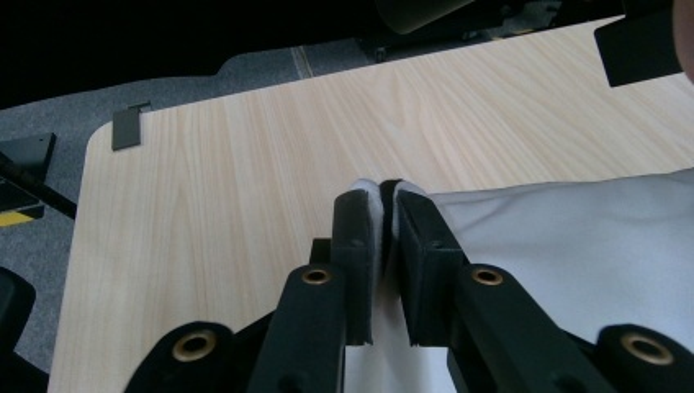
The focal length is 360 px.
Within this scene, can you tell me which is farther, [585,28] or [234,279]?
[585,28]

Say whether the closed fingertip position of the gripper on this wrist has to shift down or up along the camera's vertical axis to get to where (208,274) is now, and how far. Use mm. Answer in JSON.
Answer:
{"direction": "down", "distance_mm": 38}

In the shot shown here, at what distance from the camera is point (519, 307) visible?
0.206 ft

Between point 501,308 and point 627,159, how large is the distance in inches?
10.53

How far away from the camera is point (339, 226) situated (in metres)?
0.086

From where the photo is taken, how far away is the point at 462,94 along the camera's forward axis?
301 millimetres

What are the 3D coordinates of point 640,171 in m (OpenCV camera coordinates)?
(0.210, -0.019, 0.250)

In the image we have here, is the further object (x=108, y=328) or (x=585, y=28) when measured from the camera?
(x=585, y=28)

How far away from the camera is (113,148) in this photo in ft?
0.879

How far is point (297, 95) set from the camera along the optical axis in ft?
0.985

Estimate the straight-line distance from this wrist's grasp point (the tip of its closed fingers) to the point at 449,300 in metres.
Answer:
0.040

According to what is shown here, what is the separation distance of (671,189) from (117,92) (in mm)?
1561

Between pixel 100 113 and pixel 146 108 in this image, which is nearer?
pixel 146 108

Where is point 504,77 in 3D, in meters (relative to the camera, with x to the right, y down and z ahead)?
(0.141, -0.106, 0.311)

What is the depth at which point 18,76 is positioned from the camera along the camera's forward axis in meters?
1.016

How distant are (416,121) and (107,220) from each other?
9.15 inches

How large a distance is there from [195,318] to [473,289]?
176mm

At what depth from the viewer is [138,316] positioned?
198 mm

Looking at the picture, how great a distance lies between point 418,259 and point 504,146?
0.221 metres

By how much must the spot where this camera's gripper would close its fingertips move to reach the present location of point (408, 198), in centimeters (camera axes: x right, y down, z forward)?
(0.9, -0.8, -0.9)

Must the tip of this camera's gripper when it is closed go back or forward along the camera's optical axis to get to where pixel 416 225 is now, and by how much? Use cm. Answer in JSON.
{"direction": "back", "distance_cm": 2.6}

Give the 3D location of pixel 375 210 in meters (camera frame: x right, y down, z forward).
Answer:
(0.009, 0.004, 0.102)

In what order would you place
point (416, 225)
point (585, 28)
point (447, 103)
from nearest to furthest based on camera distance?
1. point (416, 225)
2. point (447, 103)
3. point (585, 28)

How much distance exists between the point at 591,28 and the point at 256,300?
403 millimetres

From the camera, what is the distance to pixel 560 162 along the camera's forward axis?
256 mm

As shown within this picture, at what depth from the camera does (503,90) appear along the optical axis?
0.992ft

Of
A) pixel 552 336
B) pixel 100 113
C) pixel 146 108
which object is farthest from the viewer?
pixel 100 113
